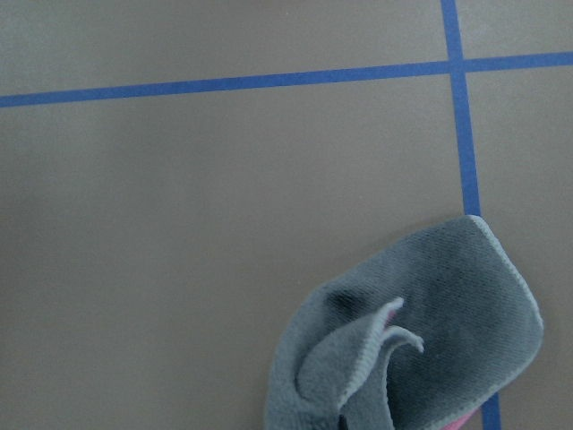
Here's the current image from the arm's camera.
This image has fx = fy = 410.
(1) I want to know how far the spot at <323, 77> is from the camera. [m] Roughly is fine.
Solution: 0.30 metres.
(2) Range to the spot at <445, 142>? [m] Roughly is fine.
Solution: 0.27 metres.
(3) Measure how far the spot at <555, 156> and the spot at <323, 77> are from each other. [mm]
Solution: 161 millimetres.
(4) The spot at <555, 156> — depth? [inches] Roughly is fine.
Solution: 10 inches.
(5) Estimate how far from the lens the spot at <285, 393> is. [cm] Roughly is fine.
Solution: 19 centimetres.
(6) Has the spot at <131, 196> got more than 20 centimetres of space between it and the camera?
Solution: Yep.
